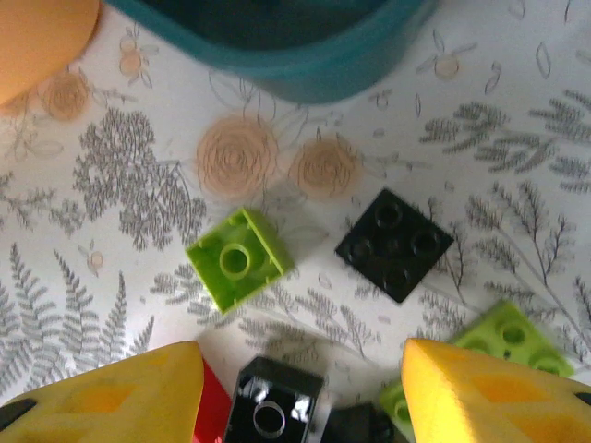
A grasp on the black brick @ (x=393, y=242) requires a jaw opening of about 3cm.
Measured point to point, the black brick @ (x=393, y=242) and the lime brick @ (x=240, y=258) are 6cm apart.
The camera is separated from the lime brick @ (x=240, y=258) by 15cm.
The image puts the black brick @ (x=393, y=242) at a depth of 13cm.
